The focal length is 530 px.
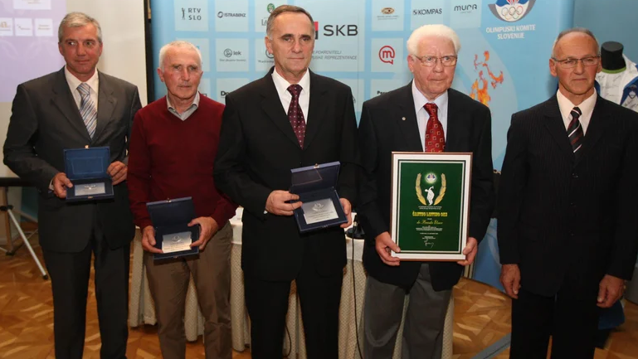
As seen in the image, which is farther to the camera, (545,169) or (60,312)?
(60,312)

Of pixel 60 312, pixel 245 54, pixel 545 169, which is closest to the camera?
pixel 545 169

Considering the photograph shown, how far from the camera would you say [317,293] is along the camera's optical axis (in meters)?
2.27

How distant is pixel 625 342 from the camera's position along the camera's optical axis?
371cm

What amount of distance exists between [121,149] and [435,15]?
10.7 ft

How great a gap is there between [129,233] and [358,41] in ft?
10.8

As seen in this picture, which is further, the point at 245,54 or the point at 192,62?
the point at 245,54

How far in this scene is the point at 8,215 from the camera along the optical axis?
5.56 m

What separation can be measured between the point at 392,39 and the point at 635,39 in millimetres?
2118

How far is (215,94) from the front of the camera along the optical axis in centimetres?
545

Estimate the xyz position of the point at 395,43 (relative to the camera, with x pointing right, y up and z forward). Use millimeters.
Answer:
(736, 1312, 5153)

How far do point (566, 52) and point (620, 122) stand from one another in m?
0.36

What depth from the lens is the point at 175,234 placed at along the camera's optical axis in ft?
8.13

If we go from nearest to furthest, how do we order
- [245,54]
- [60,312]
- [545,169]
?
[545,169] < [60,312] < [245,54]

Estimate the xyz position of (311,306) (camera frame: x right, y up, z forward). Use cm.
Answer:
(-3, -54, 228)

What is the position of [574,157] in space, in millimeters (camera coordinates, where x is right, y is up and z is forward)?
(1040, 91, 2167)

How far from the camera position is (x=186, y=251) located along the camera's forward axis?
2.42 meters

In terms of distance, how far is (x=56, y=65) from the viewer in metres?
4.80

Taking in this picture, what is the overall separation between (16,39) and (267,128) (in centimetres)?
367

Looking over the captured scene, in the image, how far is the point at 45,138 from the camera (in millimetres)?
2682

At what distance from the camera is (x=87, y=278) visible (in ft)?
9.24

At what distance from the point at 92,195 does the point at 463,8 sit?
11.7ft

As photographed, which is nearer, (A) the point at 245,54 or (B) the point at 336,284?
(B) the point at 336,284
